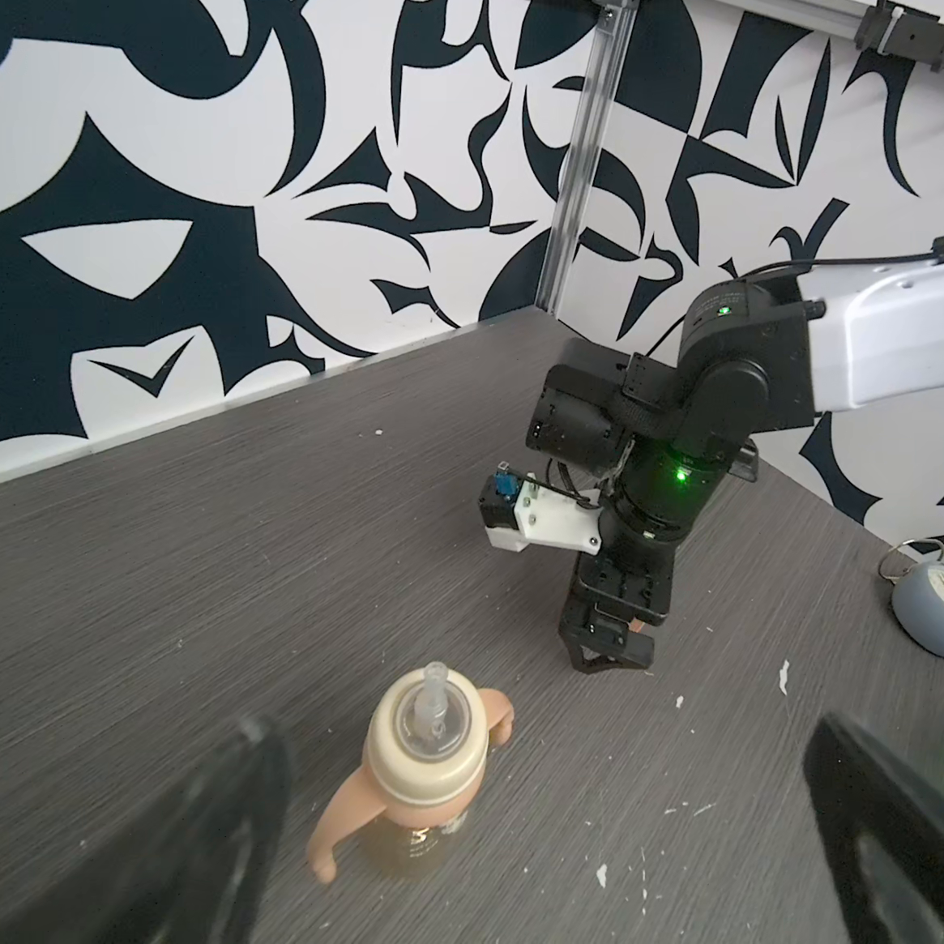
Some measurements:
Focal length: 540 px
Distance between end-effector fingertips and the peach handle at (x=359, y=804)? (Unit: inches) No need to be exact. Distance is 9 in.
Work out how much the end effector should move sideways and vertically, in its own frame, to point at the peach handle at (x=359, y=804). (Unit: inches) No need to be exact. Shift 3 in to the left and 7 in down.
